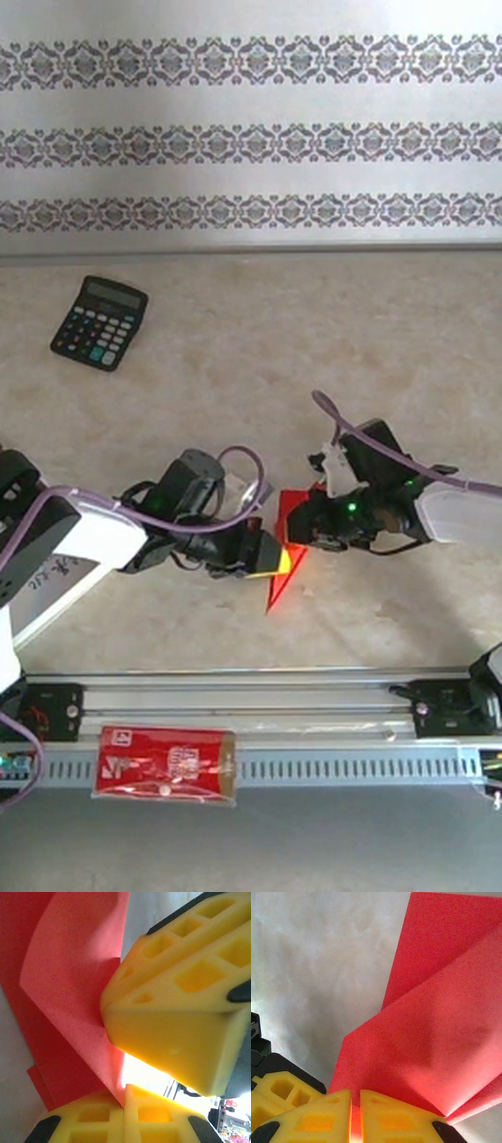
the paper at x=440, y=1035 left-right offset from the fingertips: right 28 mm
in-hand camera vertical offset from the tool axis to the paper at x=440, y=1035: up 37 mm
